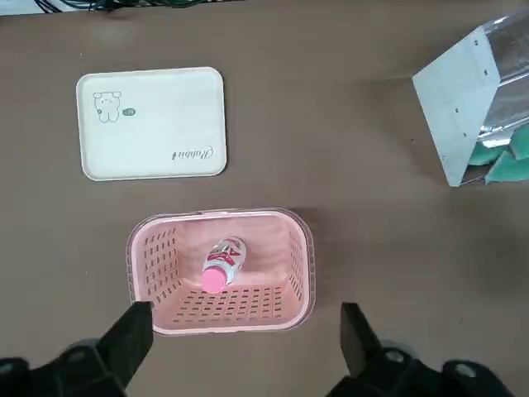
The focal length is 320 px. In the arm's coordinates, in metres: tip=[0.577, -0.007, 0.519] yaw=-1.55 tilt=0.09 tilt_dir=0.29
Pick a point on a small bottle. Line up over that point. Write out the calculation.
Small bottle: at (226, 256)
Where the gripper would land: (272, 216)
Error right in the image ≈ -0.072 m
Error up in the image ≈ -0.055 m
Image right, in the arm's axes = (cos(yaw), sin(yaw)) = (cos(-1.55), sin(-1.55)) = (0.021, -1.000)
Image up, in the arm's axes = (-sin(yaw), cos(yaw)) = (1.000, 0.021)
Move = error right × image right + error up × image up = -0.072 × (0.021, -1.000) + (-0.055) × (1.000, 0.021) = (-0.057, 0.071) m
Goal = tip + move = (0.577, -0.007) + (-0.057, 0.071) = (0.520, 0.064) m
Length of the move = √((-0.057)² + 0.071²) = 0.091 m
Lined up to begin with (within 0.02 m)? 0.091 ≥ 0.02, so no
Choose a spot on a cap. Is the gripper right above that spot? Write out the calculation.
Cap: at (213, 276)
Where the gripper would land: (272, 216)
Error right in the image ≈ -0.083 m
Error up in the image ≈ -0.072 m
Image right, in the arm's axes = (cos(yaw), sin(yaw)) = (cos(-1.55), sin(-1.55)) = (0.021, -1.000)
Image up, in the arm's axes = (-sin(yaw), cos(yaw)) = (1.000, 0.021)
Move = error right × image right + error up × image up = -0.083 × (0.021, -1.000) + (-0.072) × (1.000, 0.021) = (-0.074, 0.081) m
Goal = tip + move = (0.577, -0.007) + (-0.074, 0.081) = (0.503, 0.074) m
Length of the move = √((-0.074)² + 0.081²) = 0.110 m
Lined up (within 0.02 m)? 0.110 ≥ 0.02, so no
